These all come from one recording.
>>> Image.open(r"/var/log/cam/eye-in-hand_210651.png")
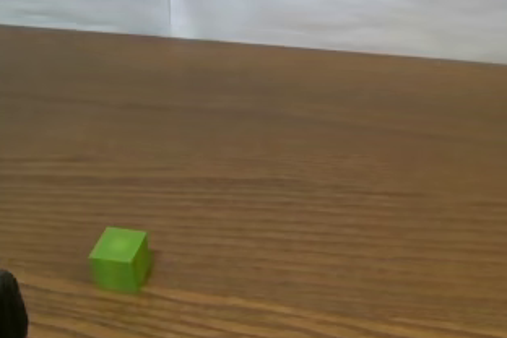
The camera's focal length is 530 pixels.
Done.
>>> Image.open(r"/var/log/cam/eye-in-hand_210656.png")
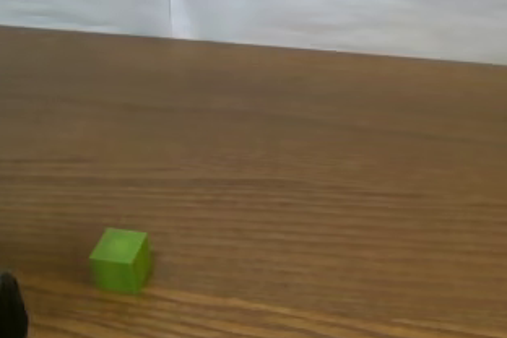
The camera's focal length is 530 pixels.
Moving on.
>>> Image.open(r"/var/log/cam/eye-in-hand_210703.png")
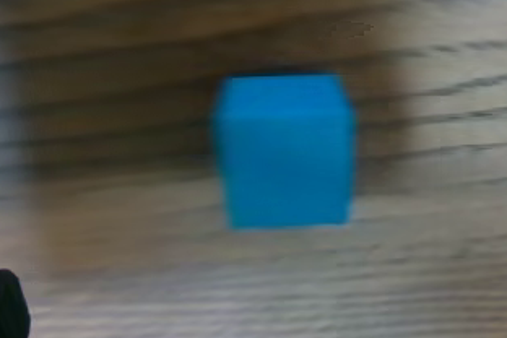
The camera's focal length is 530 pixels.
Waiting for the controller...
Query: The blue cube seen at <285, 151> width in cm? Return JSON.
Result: {"value_cm": 2.8}
